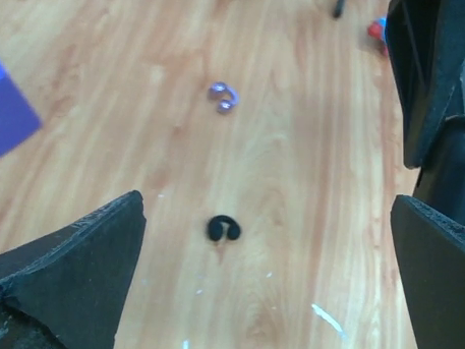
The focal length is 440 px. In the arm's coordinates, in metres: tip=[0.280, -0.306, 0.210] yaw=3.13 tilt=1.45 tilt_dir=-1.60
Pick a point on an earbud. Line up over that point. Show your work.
Earbud: at (223, 93)
Going straight down, the gripper lands at: (229, 322)
Offset right in the image ≈ -0.017 m
Offset up in the image ≈ 0.204 m
Image right, in the arm's axes = (cos(yaw), sin(yaw)) = (cos(3.13), sin(3.13)) = (-1.000, 0.012)
Image up, in the arm's axes = (-sin(yaw), cos(yaw)) = (-0.012, -1.000)
Move = offset right · image right + offset up · image up = -0.017 · (-1.000, 0.012) + 0.204 · (-0.012, -1.000) = (0.015, -0.204) m
New position = tip + move = (0.280, -0.306) + (0.015, -0.204) = (0.295, -0.510) m
Length of the move = √(0.015² + (-0.204)²) = 0.205 m
Lined up before the move (within 0.02 m)? 0.205 ≥ 0.02, so no
